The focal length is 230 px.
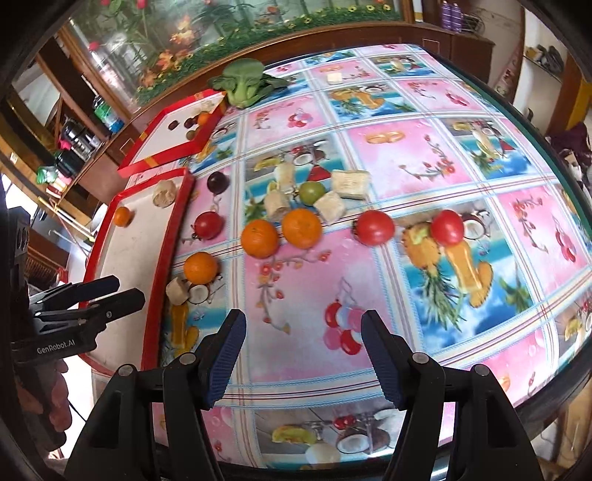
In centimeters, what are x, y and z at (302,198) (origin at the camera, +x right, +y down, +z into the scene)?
(0.1, -5.6, 22.2)

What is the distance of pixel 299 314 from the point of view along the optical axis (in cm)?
18.9

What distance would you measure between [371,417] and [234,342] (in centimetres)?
12.3

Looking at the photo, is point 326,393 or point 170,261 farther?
point 170,261

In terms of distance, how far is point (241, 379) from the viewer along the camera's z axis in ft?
0.573

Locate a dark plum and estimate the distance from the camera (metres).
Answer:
(217,182), 0.265 metres

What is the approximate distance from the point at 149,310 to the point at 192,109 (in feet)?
1.686

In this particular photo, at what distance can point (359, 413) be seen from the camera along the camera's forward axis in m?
0.137

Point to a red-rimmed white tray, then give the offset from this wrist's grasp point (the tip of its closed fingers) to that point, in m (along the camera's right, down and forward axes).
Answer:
(174, 237), offset (-0.160, -0.058, 0.123)

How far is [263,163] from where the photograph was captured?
0.922 feet

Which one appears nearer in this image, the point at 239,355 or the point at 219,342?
the point at 219,342

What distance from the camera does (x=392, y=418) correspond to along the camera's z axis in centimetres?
12.8

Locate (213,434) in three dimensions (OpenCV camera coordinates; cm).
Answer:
(-8.3, 16.9, 15.2)

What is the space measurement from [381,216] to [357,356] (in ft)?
0.377

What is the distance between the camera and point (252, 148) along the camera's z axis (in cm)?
30.3

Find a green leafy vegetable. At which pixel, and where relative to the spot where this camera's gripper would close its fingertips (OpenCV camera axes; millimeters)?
(242,83), offset (-113, -361, 203)

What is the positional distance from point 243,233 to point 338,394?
0.161 metres

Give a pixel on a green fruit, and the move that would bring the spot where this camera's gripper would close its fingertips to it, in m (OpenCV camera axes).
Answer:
(312, 192), offset (0.009, -0.096, 0.086)

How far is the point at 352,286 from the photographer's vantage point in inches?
7.39

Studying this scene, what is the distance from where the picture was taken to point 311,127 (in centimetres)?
29.2

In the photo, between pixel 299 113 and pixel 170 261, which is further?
pixel 299 113
